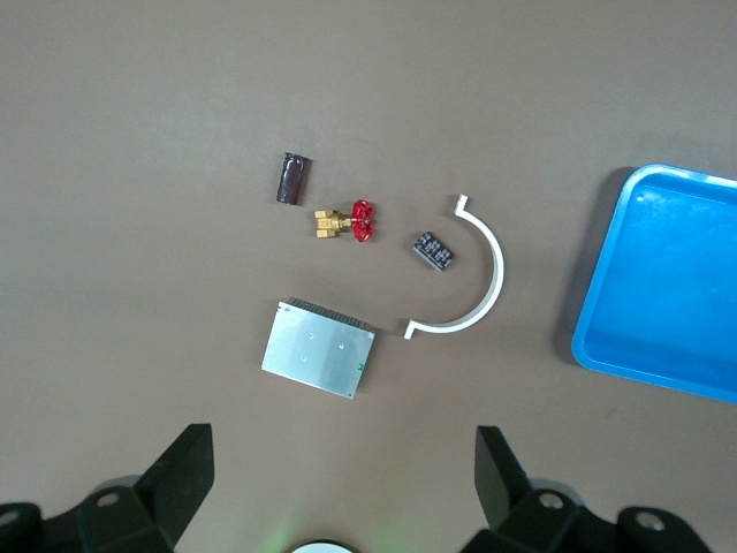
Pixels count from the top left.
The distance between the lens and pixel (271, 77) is 0.557 m.
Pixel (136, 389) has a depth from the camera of 0.656 m.
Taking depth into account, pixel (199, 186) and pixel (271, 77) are 0.168 m apart.
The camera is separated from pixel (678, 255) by 0.566 m.
